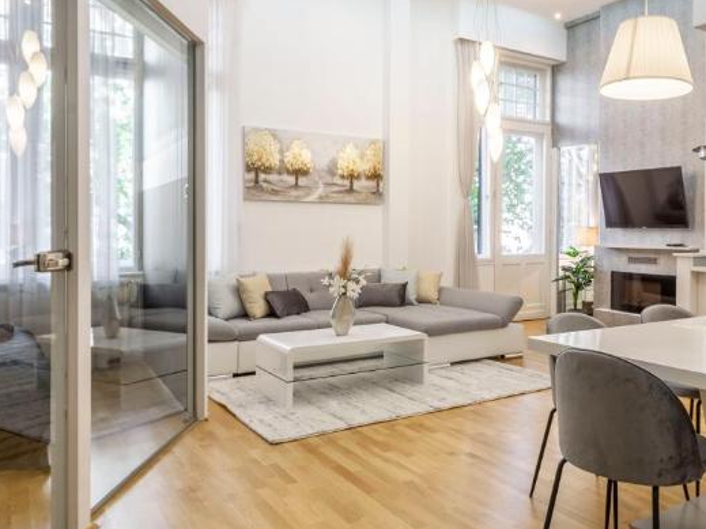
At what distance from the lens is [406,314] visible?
5607mm

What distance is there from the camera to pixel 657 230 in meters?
6.63

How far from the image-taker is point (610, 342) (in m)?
2.27

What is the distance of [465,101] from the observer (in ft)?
23.4

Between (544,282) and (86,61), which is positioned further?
(544,282)

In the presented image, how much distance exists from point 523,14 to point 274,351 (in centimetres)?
537

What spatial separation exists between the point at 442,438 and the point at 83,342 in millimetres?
1898

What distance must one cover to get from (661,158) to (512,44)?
88.5 inches

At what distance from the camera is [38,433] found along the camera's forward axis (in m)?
2.43

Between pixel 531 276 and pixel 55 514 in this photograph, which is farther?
pixel 531 276

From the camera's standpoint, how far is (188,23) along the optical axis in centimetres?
360

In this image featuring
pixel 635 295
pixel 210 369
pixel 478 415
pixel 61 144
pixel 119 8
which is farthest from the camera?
pixel 635 295

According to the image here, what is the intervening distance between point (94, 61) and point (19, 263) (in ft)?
3.02

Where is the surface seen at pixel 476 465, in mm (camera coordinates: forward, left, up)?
(3146, -618, -971)

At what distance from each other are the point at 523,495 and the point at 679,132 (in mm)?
5049

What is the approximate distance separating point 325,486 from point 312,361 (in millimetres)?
1526

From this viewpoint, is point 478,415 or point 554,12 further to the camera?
point 554,12

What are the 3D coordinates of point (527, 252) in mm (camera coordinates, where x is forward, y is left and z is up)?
(7882, -2214, 158)

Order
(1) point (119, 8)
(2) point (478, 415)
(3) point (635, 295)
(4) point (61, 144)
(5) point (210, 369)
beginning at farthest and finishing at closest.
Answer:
(3) point (635, 295), (5) point (210, 369), (2) point (478, 415), (1) point (119, 8), (4) point (61, 144)

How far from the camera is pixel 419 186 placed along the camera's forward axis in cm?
709

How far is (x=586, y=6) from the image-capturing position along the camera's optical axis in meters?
7.02

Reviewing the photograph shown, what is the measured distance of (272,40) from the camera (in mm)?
6278

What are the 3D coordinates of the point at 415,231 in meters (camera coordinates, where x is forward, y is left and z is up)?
(7.09, -0.73, 0.37)
